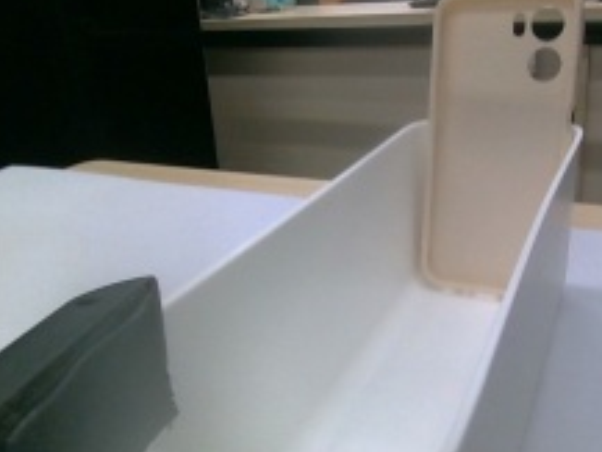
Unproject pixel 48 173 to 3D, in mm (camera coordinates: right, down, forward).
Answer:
(-261, -54, 689)

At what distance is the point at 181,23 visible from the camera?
147.0cm

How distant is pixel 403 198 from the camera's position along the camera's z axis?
336 mm

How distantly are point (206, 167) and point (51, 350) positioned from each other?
1.549 m

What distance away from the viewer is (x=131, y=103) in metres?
1.649

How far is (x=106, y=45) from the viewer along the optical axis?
161.4 cm

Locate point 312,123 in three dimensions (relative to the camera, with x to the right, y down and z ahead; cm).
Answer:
(3.9, -29.6, 178.0)

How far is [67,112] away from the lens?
1.764 metres

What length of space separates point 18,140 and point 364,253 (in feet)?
5.281

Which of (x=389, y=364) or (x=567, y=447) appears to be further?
(x=389, y=364)

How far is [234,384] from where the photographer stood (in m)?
0.212

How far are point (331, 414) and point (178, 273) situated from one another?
0.645ft

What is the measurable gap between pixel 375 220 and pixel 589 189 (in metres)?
1.346

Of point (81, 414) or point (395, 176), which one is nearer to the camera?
point (81, 414)

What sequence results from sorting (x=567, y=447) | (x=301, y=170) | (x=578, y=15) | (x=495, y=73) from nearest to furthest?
1. (x=567, y=447)
2. (x=578, y=15)
3. (x=495, y=73)
4. (x=301, y=170)

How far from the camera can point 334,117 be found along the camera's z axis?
5.700ft

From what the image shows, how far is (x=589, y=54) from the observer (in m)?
1.333
